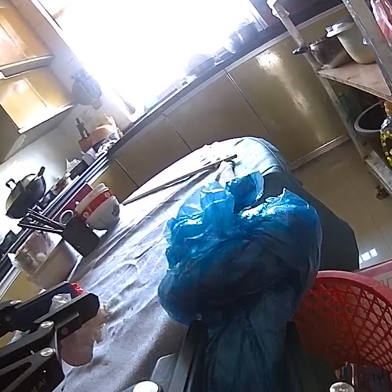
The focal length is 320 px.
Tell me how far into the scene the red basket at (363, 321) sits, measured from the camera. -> Around 27.6 centimeters.
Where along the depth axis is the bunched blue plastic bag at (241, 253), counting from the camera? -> Around 10.6 centimeters.
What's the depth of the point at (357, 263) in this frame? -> Around 54.9 centimeters.
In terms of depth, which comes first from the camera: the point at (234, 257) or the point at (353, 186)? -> The point at (234, 257).
